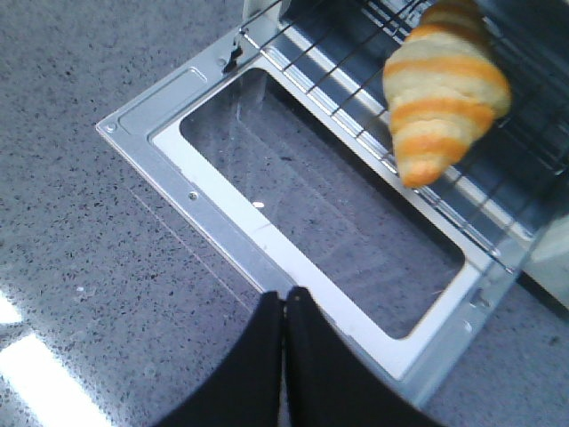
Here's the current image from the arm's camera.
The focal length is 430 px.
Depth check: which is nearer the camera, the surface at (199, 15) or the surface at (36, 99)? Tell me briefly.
The surface at (36, 99) is closer to the camera.
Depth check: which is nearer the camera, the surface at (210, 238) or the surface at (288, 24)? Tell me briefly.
The surface at (210, 238) is closer to the camera.
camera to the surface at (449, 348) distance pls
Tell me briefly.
Estimated at 11.9 inches.
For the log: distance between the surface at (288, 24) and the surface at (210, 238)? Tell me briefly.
About 7.7 inches.
